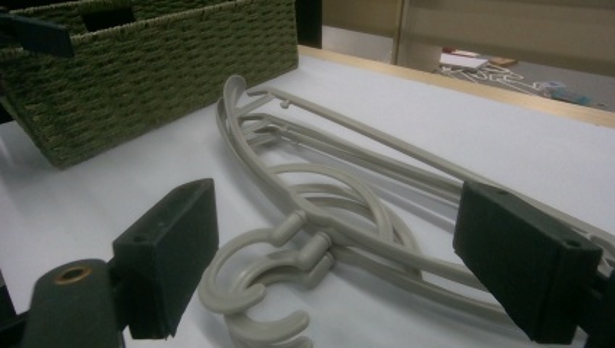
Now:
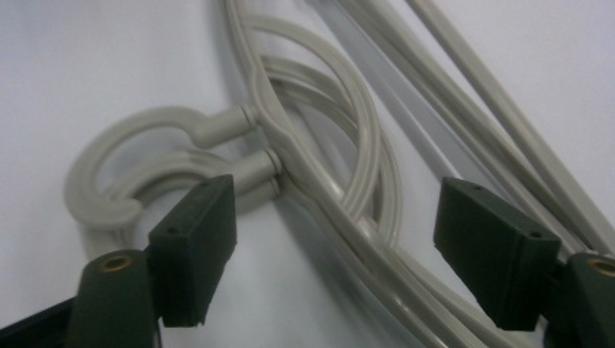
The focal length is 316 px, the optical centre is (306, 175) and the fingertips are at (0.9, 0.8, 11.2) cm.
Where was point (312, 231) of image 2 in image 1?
[366, 278]
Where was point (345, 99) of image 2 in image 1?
[350, 194]
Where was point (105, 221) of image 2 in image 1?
[240, 304]
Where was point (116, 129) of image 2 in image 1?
[216, 255]
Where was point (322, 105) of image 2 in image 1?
[336, 202]
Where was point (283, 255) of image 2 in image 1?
[356, 300]
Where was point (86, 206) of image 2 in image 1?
[219, 300]
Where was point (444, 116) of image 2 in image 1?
[418, 186]
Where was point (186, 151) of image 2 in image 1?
[266, 255]
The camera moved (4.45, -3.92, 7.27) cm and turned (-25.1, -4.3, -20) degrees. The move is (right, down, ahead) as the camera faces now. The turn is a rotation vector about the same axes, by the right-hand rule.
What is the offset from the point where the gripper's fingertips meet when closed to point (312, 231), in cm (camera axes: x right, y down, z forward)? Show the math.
Match in image 1: (366, 278)
Lens distortion: small
Corrected for the turn = (366, 278) rotated by (25.1, 4.3, 20) degrees = (373, 157)
Shift in y = 157 - 231 = -74 px
Pixels from centre = 157 - 175 = -18 px
Depth = (focal length * move down - pixels from centre * move ahead) / shift = (316 * (-3.92) - (-18) * 7.27) / (-74) = (-1238.72 - (-130.86)) / (-74) = -1107.86 / (-74) = 15.0 cm
Right of the camera = (x - centre x) * depth / focal length = (312 - 306) * 15.0 / 316 = 0.3 cm
Down from the camera = (y - centre y) * depth / focal length = (231 - 175) * 15.0 / 316 = 2.7 cm
Offset = (right, down, depth) - fingertips = (0.3, 2.7, 15.0) - (0.9, 0.8, 11.2) = (-0.6, 1.9, 3.8) cm
Would the fingertips close on that exact spot? no
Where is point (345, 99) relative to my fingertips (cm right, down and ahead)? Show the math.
Match in image 1: (350, 194)
Lens distortion: small
Corrected for the turn = (350, 194) rotated by (25.1, 4.3, 20) degrees = (393, 72)
Shift in x = 393 - 345 = 48 px
Pixels from centre = 393 - 306 = 87 px
Depth = (focal length * move right - pixels from centre * move ahead) / shift = (316 * 4.45 - 87 * 7.27) / 48 = (1406.2 - 632.49) / 48 = 773.71 / 48 = 16.1 cm
Right of the camera = (x - centre x) * depth / focal length = (345 - 306) * 16.1 / 316 = 2.0 cm
Down from the camera = (y - centre y) * depth / focal length = (99 - 175) * 16.1 / 316 = -3.9 cm
Offset = (right, down, depth) - fingertips = (2.0, -3.9, 16.1) - (0.9, 0.8, 11.2) = (1.1, -4.7, 4.9) cm
Would the fingertips close on that exact spot? no
